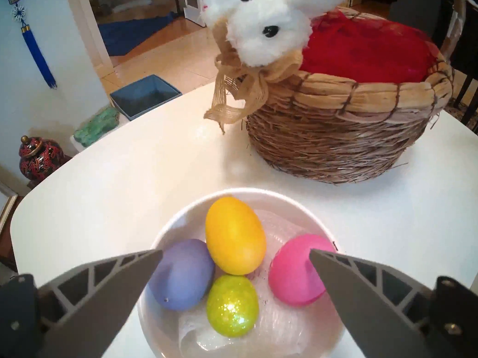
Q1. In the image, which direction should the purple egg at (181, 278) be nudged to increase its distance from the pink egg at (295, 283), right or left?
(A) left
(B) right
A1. (A)

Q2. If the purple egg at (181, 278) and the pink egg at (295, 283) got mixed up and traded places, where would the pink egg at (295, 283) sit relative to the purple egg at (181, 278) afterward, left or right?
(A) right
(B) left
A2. (B)

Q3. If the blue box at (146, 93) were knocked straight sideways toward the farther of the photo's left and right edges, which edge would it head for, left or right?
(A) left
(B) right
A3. (B)

